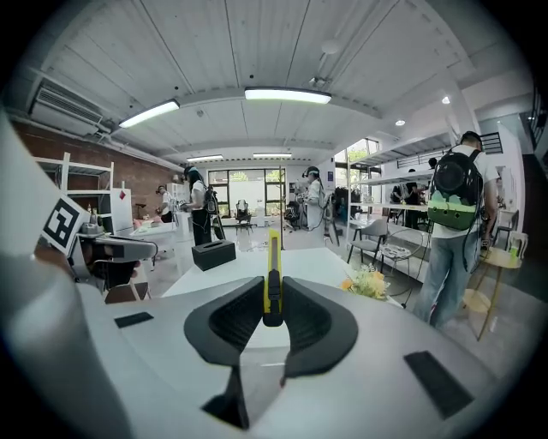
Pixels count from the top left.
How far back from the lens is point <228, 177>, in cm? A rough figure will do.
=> 450 centimetres.
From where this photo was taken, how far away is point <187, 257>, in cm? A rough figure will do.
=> 234 centimetres.
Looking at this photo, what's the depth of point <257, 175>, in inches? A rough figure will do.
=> 180 inches.
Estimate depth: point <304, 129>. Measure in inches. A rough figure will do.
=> 109 inches.
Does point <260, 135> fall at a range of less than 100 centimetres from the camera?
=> No.
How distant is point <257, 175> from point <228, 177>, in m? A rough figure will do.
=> 1.09 metres.
